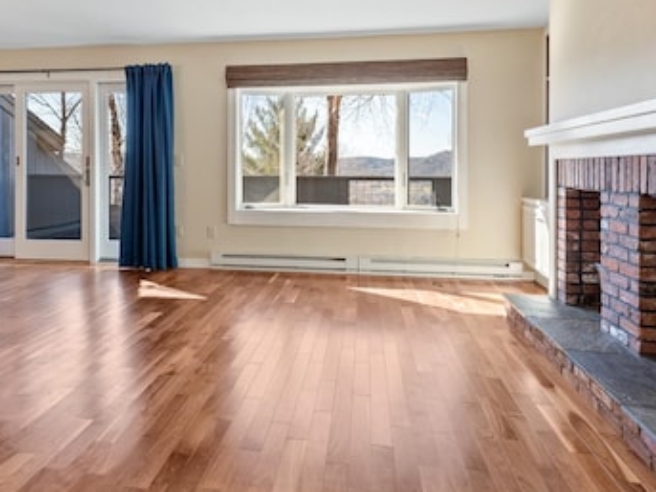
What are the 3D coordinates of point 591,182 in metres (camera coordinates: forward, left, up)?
(3.20, -1.47, 0.37)

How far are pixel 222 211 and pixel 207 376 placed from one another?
3.06 m

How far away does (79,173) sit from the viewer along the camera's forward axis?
571 cm

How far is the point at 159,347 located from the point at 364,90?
11.1 ft

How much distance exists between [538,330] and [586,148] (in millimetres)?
1057

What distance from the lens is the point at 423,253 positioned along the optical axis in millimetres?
5347

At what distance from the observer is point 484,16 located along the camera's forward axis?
15.4 ft

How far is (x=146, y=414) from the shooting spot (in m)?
2.25

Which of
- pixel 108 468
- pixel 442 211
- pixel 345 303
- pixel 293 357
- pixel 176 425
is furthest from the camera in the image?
pixel 442 211

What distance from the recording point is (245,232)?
5.55 meters

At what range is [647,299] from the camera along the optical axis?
274 centimetres

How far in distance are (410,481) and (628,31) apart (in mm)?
2292

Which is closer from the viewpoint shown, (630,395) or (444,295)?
(630,395)

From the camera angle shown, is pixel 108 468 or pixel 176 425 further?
pixel 176 425

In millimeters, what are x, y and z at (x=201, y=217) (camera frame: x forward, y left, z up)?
(5575, 1329, 312)

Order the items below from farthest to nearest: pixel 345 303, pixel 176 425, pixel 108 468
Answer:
pixel 345 303 > pixel 176 425 > pixel 108 468

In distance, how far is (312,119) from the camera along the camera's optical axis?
18.2 ft

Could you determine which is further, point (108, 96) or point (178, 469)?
point (108, 96)

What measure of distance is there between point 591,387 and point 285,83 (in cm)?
383

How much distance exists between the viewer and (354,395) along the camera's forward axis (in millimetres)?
2541

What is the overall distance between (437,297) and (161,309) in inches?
84.5

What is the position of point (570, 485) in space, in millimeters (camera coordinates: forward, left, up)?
(1888, -754, -741)

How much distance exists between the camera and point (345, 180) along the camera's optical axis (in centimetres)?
558
